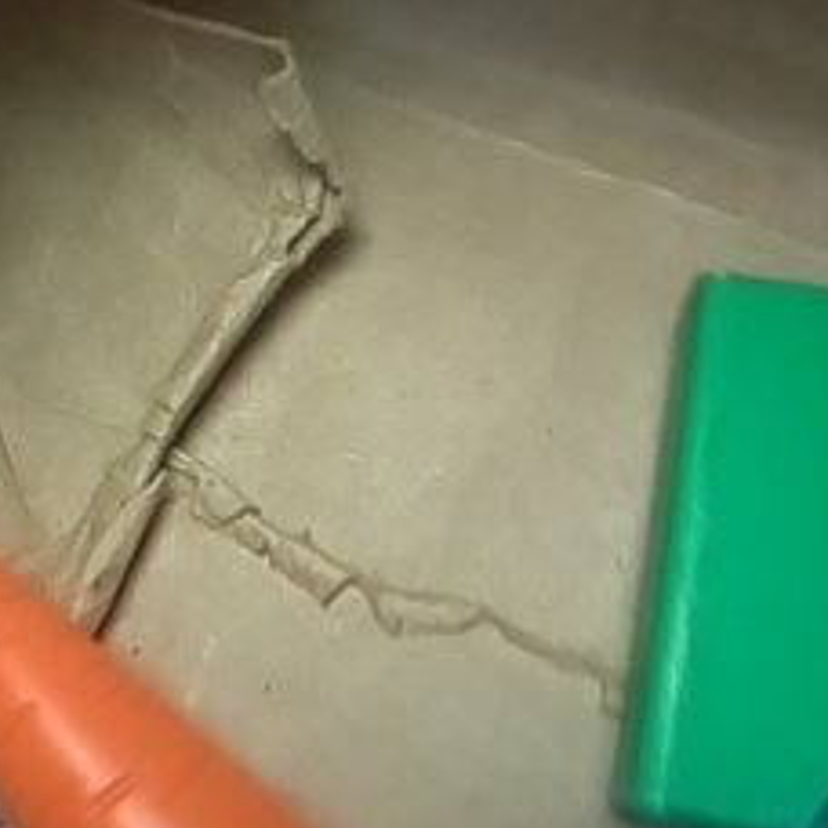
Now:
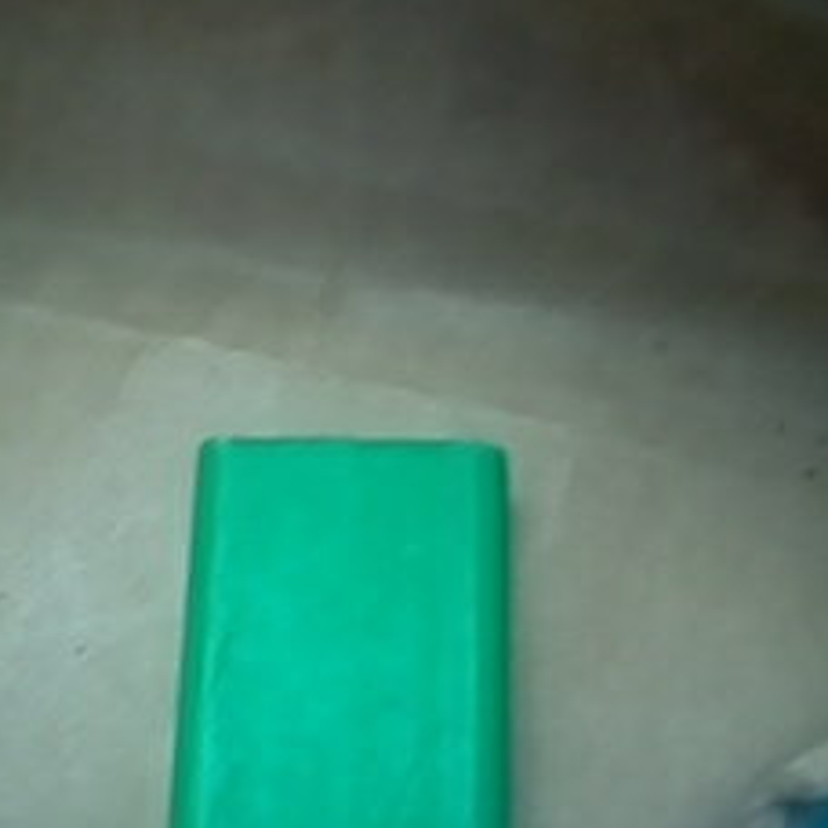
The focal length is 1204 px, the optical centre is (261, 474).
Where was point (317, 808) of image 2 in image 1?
[781, 570]
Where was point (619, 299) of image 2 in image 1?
out of view
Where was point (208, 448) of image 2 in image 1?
[705, 279]
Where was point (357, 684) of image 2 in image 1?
[821, 480]
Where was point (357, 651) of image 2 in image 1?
[823, 455]
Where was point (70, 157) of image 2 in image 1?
[575, 18]
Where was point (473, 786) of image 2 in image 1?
out of view
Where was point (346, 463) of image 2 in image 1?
[824, 304]
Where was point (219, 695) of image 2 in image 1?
[707, 473]
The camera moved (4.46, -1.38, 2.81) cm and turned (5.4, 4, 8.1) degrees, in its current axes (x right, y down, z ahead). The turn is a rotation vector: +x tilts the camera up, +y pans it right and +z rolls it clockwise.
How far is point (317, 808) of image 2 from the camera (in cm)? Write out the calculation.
Same point in image 1: (781, 570)
Lens distortion: small
Without the rotation = (781, 570) rotated by (-5.4, -4, -8.1) degrees = (704, 613)
Disparity in x = 704 - 317 = 387 px
Pixels from centre = 704 - 261 = 443 px
Depth = (focal length · move right - pixels from centre · move ahead) / disparity = (1204 · 4.46 - 443 · 2.81) / 387 = (5369.84 - 1244.83) / 387 = 4125.01 / 387 = 10.7 cm
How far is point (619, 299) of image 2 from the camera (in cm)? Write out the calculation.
Same point in image 1: out of view, so can't triangulate
Depth by eye ≈ 12.9 cm
